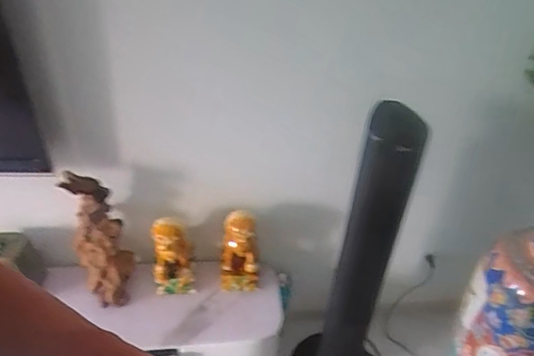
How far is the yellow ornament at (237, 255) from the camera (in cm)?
141.9
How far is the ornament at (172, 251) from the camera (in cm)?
135.9
